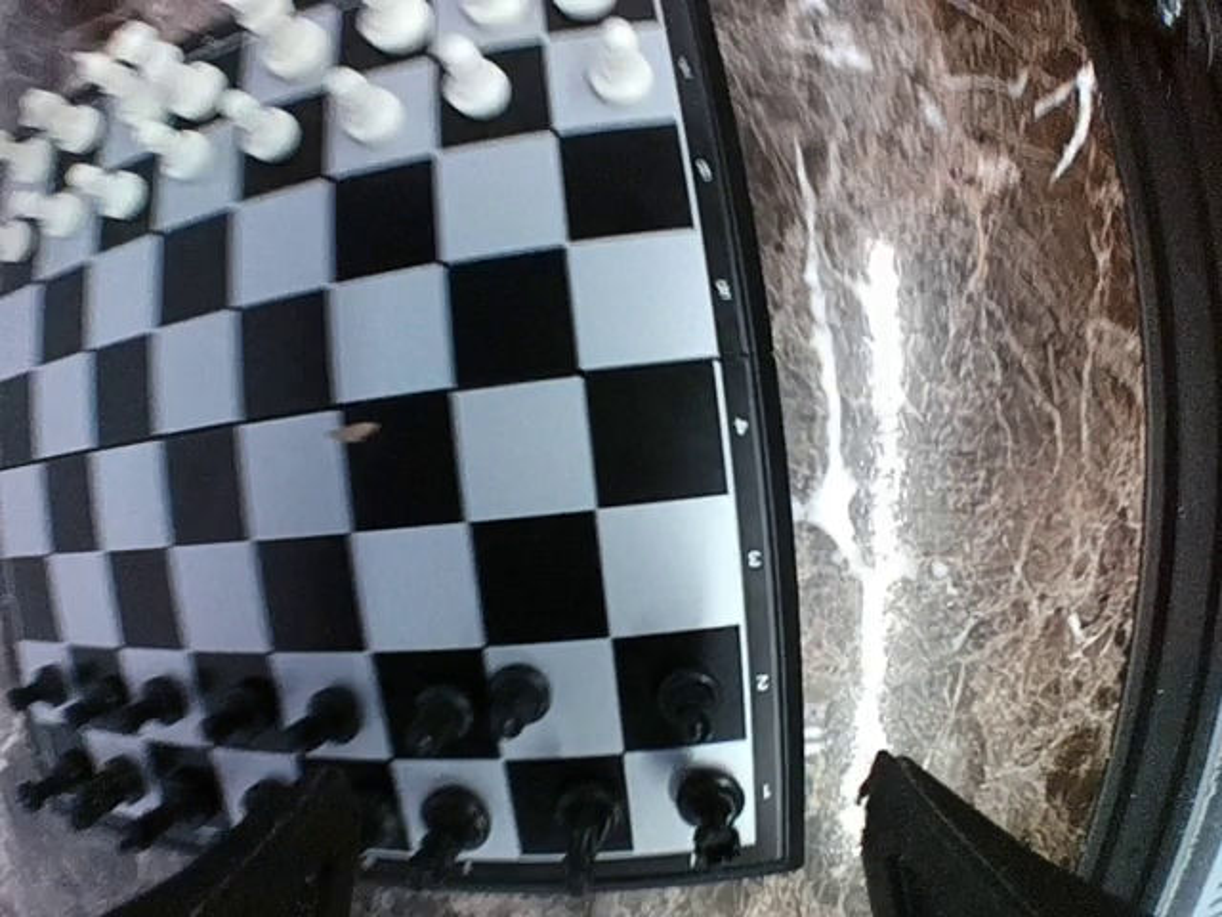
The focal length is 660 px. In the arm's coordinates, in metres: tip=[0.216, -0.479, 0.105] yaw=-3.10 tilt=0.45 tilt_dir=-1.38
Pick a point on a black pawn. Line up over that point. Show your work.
Black pawn: pixel (333, 711)
Spot straight below the gripper: (627, 688)
Gap right in the image ≈ -0.076 m
Gap up in the image ≈ -0.008 m
Image right, in the arm's axes = (cos(yaw), sin(yaw)) = (cos(-3.10), sin(-3.10)) = (-0.999, -0.042)
Image up, in the arm's axes = (-sin(yaw), cos(yaw)) = (0.042, -0.999)
Move = gap right × image right + gap up × image up = -0.076 × (-0.999, -0.042) + (-0.008) × (0.042, -0.999) = (0.076, 0.011) m
New position = tip + move = (0.216, -0.479) + (0.076, 0.011) = (0.292, -0.468) m
Length of the move = √(0.076² + 0.011²) = 0.077 m
Already lined up (within 0.02 m)? 0.077 ≥ 0.02, so no
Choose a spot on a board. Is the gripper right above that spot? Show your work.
Board: pixel (405, 415)
Spot straight below the gripper: (627, 688)
Gap right in the image ≈ -0.053 m
Gap up in the image ≈ 0.068 m
Image right, in the arm's axes = (cos(yaw), sin(yaw)) = (cos(-3.10), sin(-3.10)) = (-0.999, -0.042)
Image up, in the arm's axes = (-sin(yaw), cos(yaw)) = (0.042, -0.999)
Move = gap right × image right + gap up × image up = -0.053 × (-0.999, -0.042) + 0.068 × (0.042, -0.999) = (0.056, -0.066) m
New position = tip + move = (0.216, -0.479) + (0.056, -0.066) = (0.272, -0.545) m
Length of the move = √(0.056² + (-0.066)²) = 0.087 m
Lined up (within 0.02 m)? 0.087 ≥ 0.02, so no
